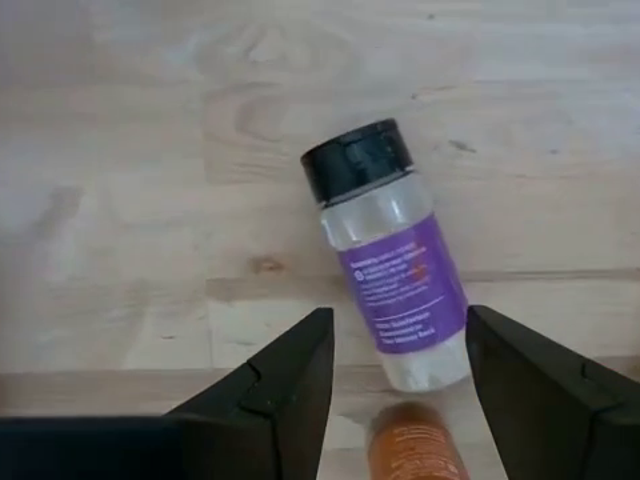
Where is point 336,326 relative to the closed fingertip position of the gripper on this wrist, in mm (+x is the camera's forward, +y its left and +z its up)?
(115, 11, -24)

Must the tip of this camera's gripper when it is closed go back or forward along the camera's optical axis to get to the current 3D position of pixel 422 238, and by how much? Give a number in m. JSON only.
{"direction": "forward", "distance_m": 0.061}

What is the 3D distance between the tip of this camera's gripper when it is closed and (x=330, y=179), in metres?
0.08

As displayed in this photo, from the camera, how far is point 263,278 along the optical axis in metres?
0.22

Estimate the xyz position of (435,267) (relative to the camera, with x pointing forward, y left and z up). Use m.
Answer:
(0.170, -0.046, -0.011)

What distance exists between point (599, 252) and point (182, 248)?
21.1 centimetres

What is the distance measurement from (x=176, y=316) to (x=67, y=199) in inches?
3.14

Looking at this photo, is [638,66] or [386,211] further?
[638,66]

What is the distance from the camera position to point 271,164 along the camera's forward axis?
215mm

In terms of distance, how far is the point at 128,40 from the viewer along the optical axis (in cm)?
21.3

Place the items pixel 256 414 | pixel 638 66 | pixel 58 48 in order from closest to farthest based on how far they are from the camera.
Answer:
pixel 256 414 < pixel 638 66 < pixel 58 48

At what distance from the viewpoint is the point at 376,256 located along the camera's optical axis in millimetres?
174

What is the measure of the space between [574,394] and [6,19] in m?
0.27

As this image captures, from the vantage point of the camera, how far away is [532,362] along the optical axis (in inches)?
2.75

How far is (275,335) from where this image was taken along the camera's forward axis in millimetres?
227

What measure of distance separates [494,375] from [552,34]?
18.2 cm

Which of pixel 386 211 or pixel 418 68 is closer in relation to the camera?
pixel 386 211

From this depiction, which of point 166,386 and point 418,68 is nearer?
point 418,68

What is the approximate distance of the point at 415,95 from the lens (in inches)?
8.05

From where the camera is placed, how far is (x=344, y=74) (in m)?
0.21

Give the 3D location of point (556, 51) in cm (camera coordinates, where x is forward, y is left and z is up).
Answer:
(19.6, -11.2, 9.0)

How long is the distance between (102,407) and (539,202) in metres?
0.25

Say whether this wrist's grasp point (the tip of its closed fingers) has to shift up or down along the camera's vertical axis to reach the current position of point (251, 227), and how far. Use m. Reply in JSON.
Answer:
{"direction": "up", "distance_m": 0.027}

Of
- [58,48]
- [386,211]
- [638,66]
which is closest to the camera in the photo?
[386,211]

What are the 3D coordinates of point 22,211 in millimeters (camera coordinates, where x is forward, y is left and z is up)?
(230, 150, 14)

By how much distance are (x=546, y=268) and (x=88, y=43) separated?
249mm

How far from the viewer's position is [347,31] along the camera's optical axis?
0.20m
